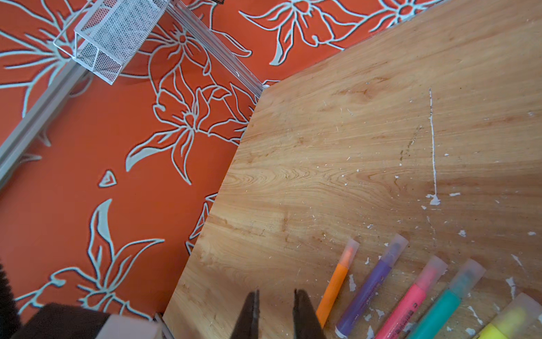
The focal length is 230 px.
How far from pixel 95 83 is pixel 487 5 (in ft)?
2.573

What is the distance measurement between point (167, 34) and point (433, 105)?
69.8 centimetres

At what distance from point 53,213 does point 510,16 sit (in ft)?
2.865

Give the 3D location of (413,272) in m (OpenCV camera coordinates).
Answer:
(0.160, 0.109, 0.256)

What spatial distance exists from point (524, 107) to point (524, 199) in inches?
4.10

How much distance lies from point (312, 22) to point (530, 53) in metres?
0.428

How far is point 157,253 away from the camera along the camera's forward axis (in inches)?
25.12

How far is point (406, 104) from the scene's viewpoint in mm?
366

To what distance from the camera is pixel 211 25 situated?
2.336ft

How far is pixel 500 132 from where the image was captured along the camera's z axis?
25.7 cm

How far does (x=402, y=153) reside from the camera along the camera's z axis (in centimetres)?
33.2

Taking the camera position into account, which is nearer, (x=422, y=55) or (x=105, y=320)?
(x=105, y=320)

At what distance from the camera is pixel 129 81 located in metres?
0.617

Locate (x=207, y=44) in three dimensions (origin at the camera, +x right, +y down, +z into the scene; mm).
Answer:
(-201, -373, 746)

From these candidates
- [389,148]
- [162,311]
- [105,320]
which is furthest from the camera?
[162,311]

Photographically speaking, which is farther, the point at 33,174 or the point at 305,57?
the point at 305,57

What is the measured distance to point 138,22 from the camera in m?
0.546

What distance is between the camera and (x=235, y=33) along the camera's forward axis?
0.704 meters

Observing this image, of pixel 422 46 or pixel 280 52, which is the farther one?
pixel 280 52

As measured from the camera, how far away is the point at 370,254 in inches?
11.76

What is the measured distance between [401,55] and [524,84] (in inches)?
7.89

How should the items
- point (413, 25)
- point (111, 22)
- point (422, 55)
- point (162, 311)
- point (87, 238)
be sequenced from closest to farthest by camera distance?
point (422, 55) < point (413, 25) < point (111, 22) < point (87, 238) < point (162, 311)

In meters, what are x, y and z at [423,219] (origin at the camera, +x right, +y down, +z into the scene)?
(0.183, 0.056, 0.274)
